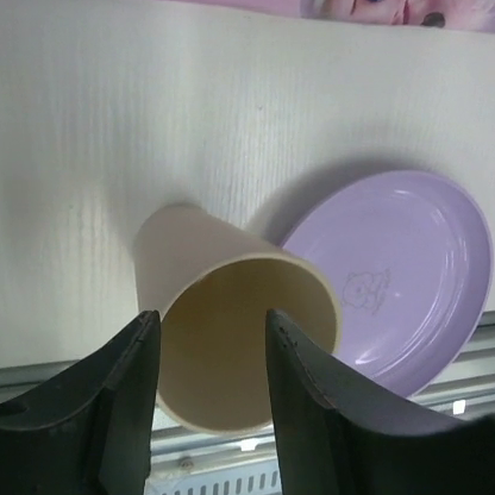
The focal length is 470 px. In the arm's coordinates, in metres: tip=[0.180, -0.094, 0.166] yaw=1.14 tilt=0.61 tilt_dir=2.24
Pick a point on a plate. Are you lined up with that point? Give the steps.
Plate: at (399, 269)
Spot straight below the gripper: (181, 273)
Gap right in the image ≈ 0.201 m
Gap up in the image ≈ -0.063 m
Image right, in the arm's axes = (cos(yaw), sin(yaw)) = (cos(1.14), sin(1.14)) = (0.418, 0.909)
Image up, in the arm's axes = (-sin(yaw), cos(yaw)) = (-0.909, 0.418)
Move = gap right × image right + gap up × image up = 0.201 × (0.418, 0.909) + (-0.063) × (-0.909, 0.418) = (0.141, 0.156) m
Target = tip + move = (0.180, -0.094) + (0.141, 0.156) = (0.321, 0.062) m
Length of the move = √(0.141² + 0.156²) = 0.210 m
Lined up (within 0.02 m)? 0.210 ≥ 0.02, so no
